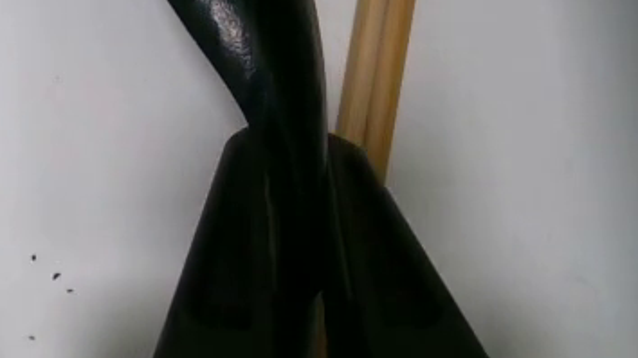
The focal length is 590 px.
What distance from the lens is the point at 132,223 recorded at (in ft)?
0.442

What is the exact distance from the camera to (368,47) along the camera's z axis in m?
0.142

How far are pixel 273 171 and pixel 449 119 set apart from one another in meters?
0.062

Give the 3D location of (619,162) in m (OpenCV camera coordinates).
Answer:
(0.075, -0.004, 0.158)

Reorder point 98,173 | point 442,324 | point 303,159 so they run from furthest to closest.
point 98,173 > point 303,159 > point 442,324

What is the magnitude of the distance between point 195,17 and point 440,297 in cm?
6.3

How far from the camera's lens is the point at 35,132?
0.130 metres

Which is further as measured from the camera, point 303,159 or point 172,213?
point 172,213

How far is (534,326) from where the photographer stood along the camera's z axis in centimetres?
15.5

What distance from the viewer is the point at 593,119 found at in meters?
0.156

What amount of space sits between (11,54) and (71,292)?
0.057 m

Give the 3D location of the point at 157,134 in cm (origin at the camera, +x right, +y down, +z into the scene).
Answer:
(-3.8, -1.1, 13.5)

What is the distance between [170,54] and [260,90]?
0.041 m

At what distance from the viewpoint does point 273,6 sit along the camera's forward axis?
0.341 feet

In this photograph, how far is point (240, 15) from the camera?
0.103 metres

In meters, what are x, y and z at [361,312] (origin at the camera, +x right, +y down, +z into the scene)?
(0.005, 0.018, 0.080)

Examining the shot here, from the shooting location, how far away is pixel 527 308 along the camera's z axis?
0.508ft

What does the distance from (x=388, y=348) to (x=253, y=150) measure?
47mm

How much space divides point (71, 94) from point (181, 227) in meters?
0.040

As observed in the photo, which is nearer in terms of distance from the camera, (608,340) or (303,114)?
(303,114)

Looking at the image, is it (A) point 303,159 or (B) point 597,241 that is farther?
(B) point 597,241

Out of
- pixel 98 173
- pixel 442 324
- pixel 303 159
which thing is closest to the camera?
pixel 442 324

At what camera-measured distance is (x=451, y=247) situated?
151 millimetres
